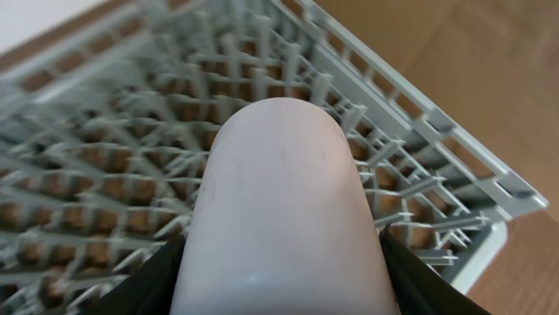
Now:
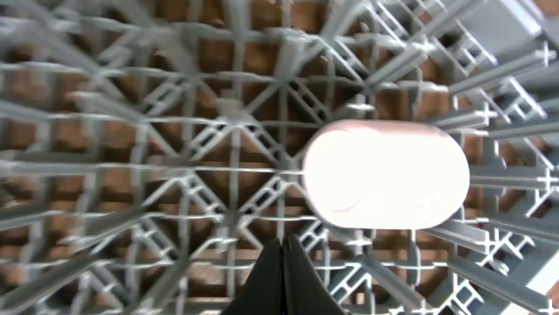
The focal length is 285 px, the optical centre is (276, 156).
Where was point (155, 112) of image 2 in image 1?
[171, 174]
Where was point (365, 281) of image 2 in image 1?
hidden
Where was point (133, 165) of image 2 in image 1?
[151, 208]
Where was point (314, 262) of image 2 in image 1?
hidden
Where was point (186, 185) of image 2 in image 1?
[185, 223]
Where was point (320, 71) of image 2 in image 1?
hidden
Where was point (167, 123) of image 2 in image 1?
[177, 182]
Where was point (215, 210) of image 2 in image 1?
hidden
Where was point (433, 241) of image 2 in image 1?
hidden
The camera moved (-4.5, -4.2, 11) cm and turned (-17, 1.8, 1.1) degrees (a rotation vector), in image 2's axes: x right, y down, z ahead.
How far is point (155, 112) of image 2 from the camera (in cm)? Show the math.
In image 1: (171, 174)
Lens distortion: small
With the camera's turn undone = (171, 174) rotated by (17, -1.8, -1.1) degrees = (157, 90)
Disparity in y = 90 - 112 = -22 px
Pixels from centre = 90 - 156 = -66 px
Depth = (focal length * move down - pixels from centre * move ahead) / disparity = (285 * (-4.2) - (-66) * 11) / (-22) = (-1197 - (-726)) / (-22) = -471 / (-22) = 21.4 cm
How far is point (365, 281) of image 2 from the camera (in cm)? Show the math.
In image 1: hidden, so can't triangulate
Depth by eye: about 23.9 cm
